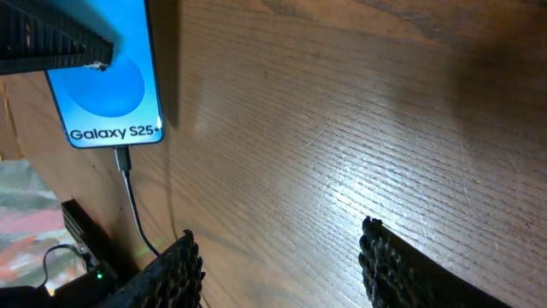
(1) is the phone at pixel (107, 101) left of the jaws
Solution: yes
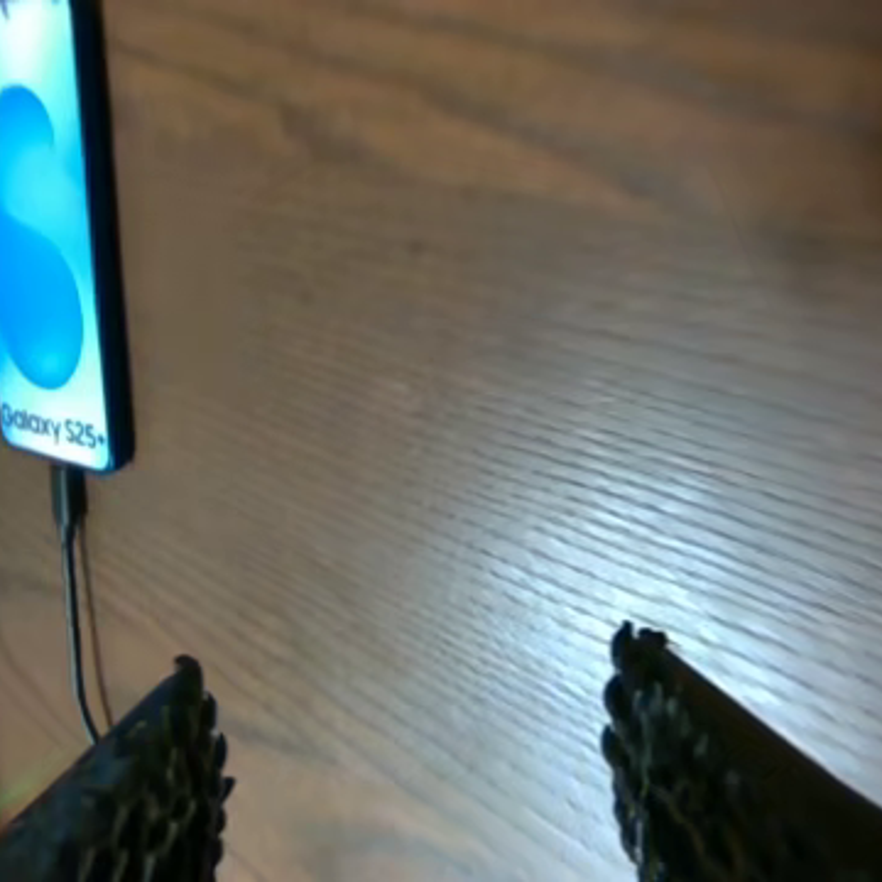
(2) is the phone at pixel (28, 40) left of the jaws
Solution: yes
